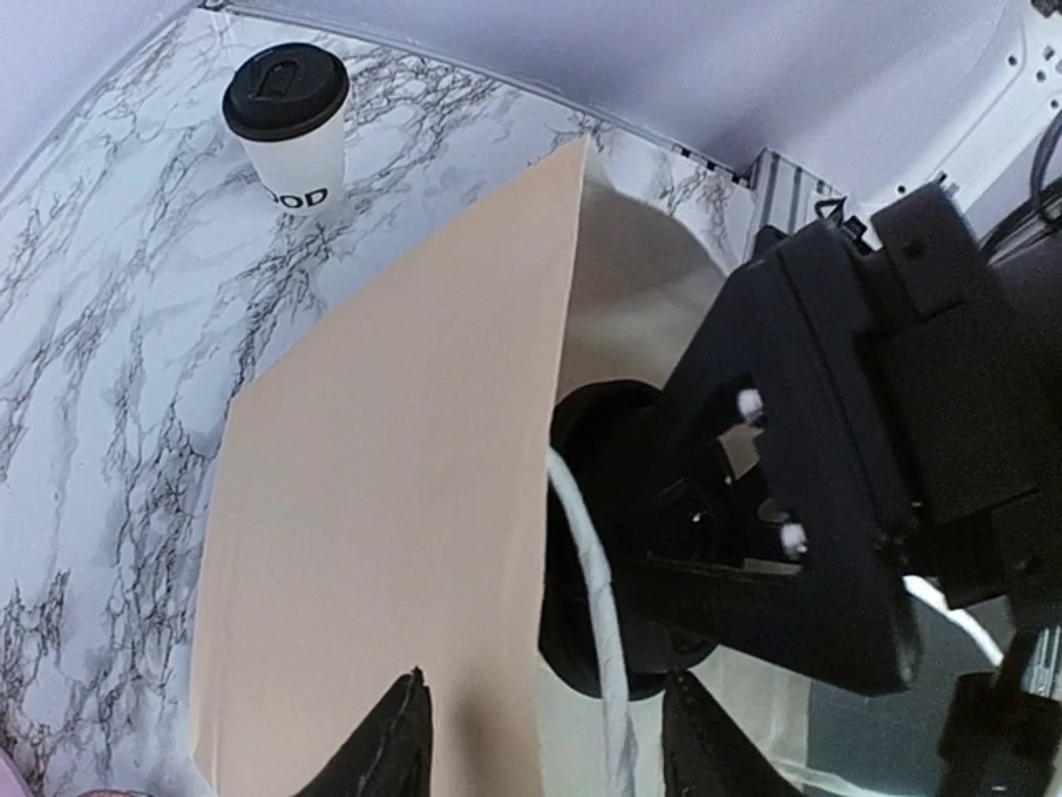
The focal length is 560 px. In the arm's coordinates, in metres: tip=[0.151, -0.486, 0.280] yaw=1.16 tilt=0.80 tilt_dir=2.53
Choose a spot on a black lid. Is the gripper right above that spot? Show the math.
Black lid: at (289, 90)
Where the gripper would land: (465, 632)
Offset right in the image ~ -0.137 m
Offset up in the image ~ 0.315 m
Image right, in the arm's axes = (cos(yaw), sin(yaw)) = (cos(1.16), sin(1.16)) = (0.399, 0.917)
Image up, in the arm's axes = (-sin(yaw), cos(yaw)) = (-0.917, 0.399)
Move = offset right * image right + offset up * image up = -0.137 * (0.399, 0.917) + 0.315 * (-0.917, 0.399) = (-0.344, 0.000) m
New position = tip + move = (0.151, -0.486) + (-0.344, 0.000) = (-0.193, -0.486) m
Distance to move = sqrt((-0.344)**2 + 0.000**2) = 0.344 m
Lined up (within 0.02 m)? 0.344 >= 0.02, so no
